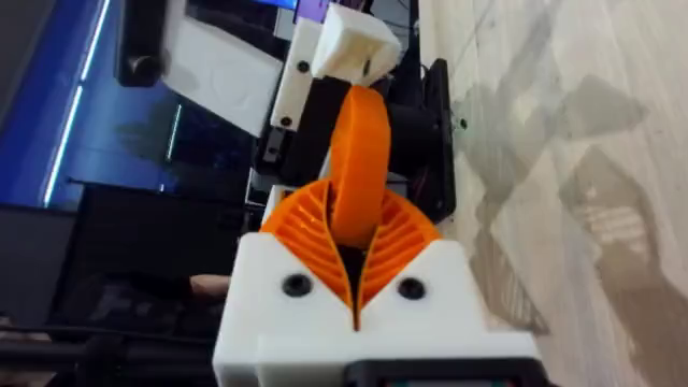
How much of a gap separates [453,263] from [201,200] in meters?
1.490

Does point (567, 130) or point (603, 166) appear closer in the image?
point (603, 166)

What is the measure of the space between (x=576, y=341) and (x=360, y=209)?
0.167 metres

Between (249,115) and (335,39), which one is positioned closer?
(335,39)

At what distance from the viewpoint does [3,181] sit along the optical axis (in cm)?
226.3

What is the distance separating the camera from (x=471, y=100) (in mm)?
408

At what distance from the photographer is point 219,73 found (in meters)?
0.286

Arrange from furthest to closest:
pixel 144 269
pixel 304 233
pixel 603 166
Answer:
pixel 144 269
pixel 603 166
pixel 304 233

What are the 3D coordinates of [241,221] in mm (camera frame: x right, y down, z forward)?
(-413, 132, 1513)

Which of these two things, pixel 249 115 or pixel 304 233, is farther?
pixel 249 115

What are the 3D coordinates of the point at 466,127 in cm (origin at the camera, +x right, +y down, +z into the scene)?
(12.2, -6.3, 40.9)

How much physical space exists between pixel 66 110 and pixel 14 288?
5.760ft

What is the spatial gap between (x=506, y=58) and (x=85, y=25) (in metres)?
3.637

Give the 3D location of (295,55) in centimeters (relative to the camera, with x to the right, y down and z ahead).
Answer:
(-3.4, -8.4, 24.9)

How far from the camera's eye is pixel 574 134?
26.3 cm

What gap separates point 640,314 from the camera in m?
0.202

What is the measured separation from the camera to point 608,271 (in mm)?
223

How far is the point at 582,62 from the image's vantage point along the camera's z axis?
0.877 feet

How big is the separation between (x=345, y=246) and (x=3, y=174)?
288.7 centimetres

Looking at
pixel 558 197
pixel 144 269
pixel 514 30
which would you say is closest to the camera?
pixel 558 197

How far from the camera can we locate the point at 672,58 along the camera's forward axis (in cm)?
20.6

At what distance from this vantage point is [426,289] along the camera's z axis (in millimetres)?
140

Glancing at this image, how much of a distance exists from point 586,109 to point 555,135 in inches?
1.15
